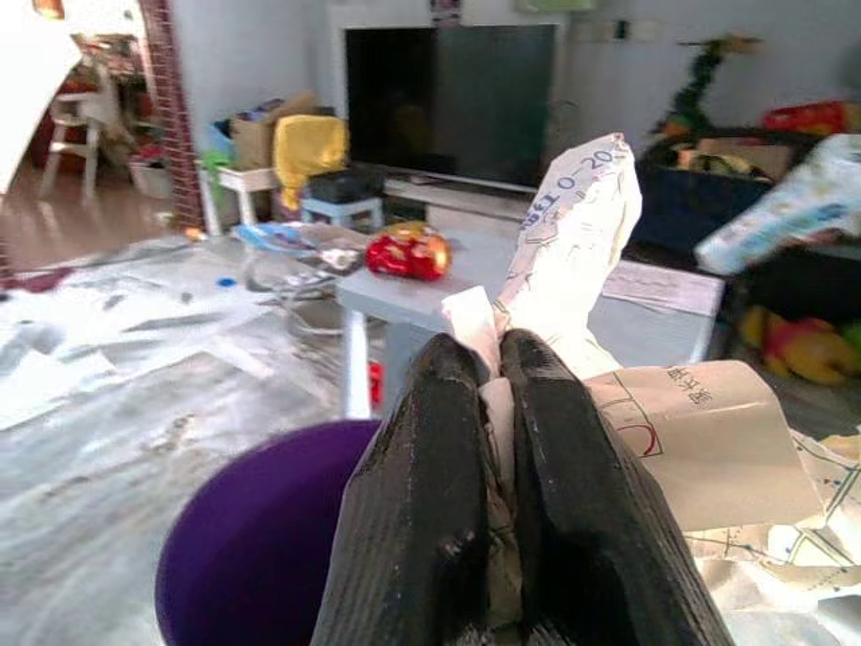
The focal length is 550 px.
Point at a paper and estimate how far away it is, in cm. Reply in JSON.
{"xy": [704, 424], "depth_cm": 7.8}
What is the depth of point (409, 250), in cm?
111.9
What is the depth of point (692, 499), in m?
0.08
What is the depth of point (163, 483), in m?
1.23
